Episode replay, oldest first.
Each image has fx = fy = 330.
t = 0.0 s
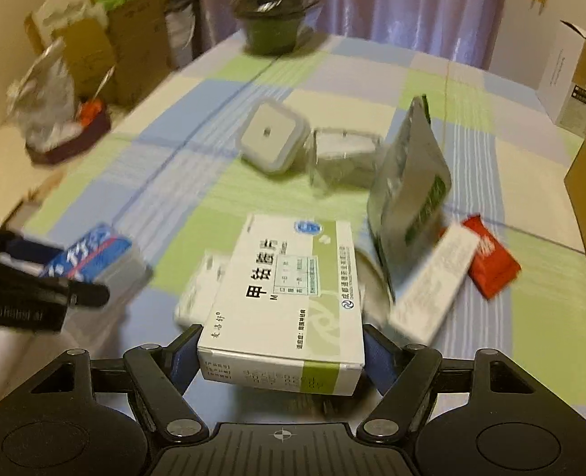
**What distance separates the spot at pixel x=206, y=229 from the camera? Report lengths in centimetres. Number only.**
28.8

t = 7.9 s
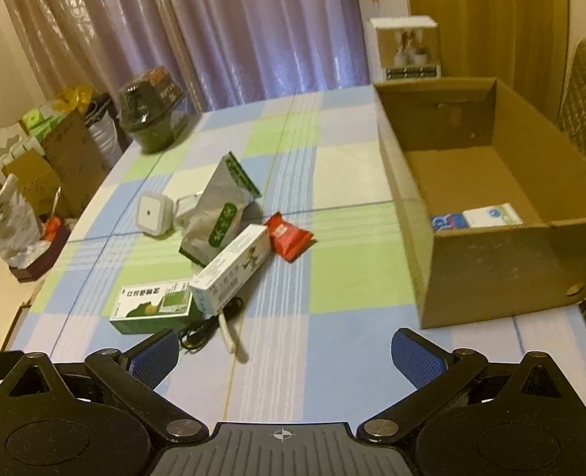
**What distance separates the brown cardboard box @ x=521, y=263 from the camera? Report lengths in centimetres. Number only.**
23.8

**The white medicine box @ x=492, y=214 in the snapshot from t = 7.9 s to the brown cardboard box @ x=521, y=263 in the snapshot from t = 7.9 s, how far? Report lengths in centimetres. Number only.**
14.8

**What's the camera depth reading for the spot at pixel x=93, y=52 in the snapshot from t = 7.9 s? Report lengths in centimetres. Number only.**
137.3

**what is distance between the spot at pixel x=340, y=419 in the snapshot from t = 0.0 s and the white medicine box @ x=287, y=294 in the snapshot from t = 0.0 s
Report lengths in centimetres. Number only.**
10.5

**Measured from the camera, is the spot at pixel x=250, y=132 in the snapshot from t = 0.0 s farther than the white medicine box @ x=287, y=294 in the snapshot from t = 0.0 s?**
Yes.

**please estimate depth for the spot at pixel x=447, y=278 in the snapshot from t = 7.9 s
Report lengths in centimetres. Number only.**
25.8

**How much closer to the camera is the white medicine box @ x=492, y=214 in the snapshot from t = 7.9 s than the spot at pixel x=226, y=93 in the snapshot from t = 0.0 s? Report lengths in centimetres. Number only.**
8.0

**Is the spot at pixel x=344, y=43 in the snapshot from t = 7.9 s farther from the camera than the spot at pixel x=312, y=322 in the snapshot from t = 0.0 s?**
Yes.

